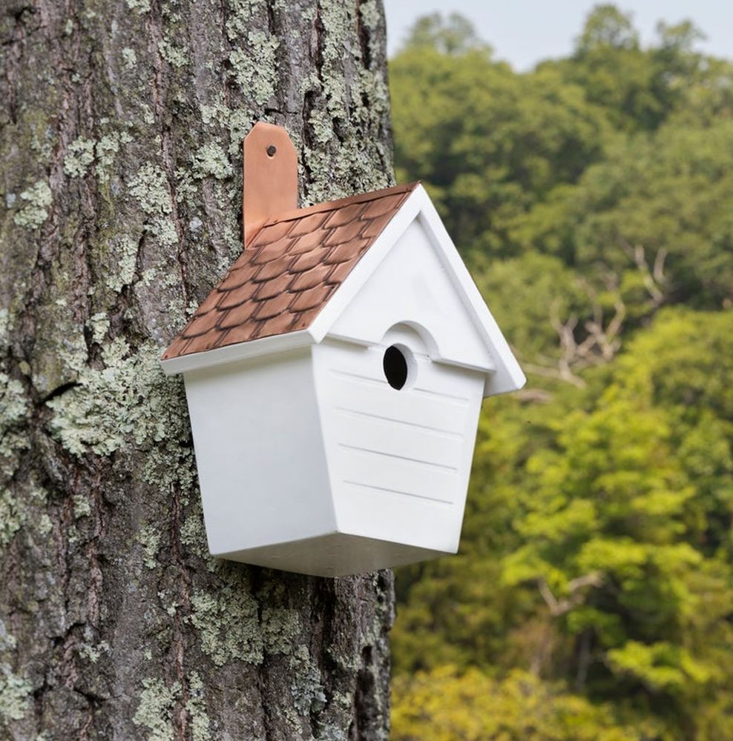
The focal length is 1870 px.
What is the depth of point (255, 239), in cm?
147.0
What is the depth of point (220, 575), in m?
1.42
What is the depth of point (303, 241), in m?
1.43
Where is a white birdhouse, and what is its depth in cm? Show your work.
Pixel: (336, 379)
Opposite edges: (284, 131), (332, 576)
Apparent size = √((332 − 284)² + (576 − 131)²) = 448 px
True size ≈ 33.5 cm
Distance = focal length × true size / apparent size = 1870 × 33.5 / 448 = 139.8 cm
